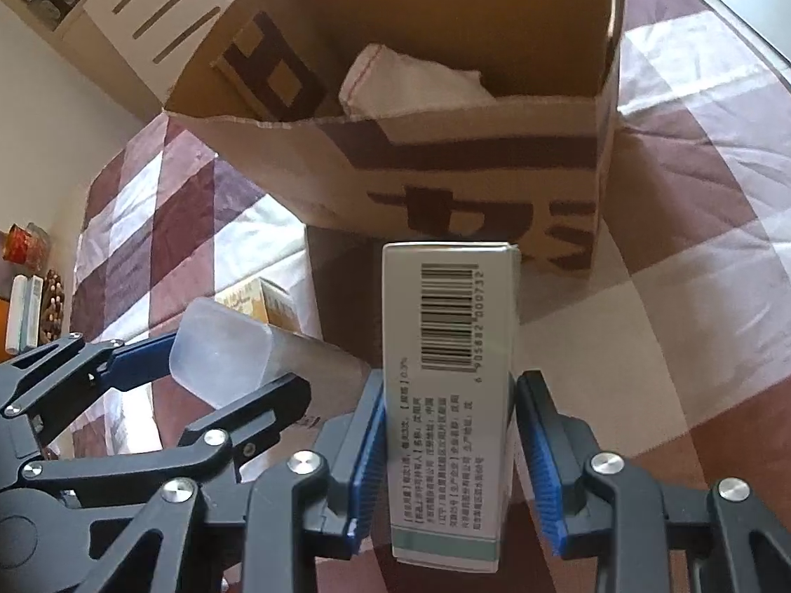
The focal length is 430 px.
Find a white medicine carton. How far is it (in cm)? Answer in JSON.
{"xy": [452, 385], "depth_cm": 9.9}
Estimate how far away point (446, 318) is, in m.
0.099
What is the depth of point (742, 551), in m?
0.049
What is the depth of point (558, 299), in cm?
26.4
